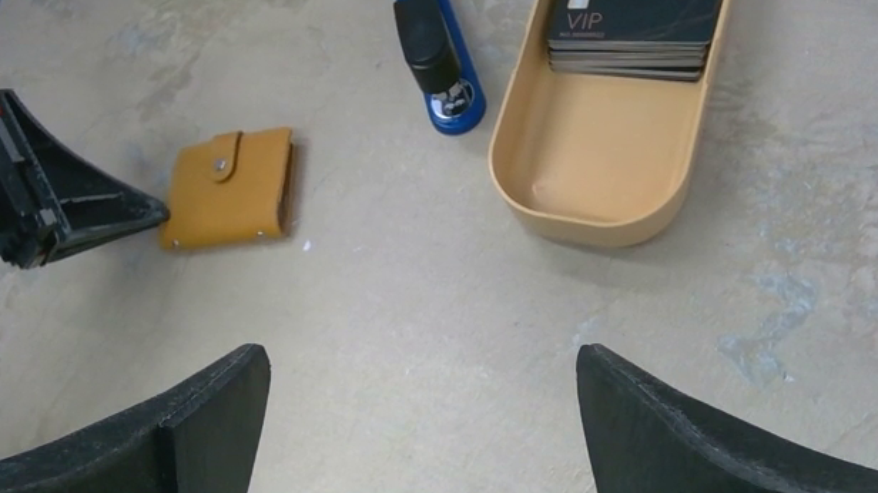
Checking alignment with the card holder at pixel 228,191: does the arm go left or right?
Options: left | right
left
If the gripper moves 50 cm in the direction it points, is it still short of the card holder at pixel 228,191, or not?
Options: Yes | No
No
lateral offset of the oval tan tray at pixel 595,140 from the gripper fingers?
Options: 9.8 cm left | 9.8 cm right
9.8 cm right
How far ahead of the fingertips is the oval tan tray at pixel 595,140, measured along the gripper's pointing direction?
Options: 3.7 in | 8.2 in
8.2 in
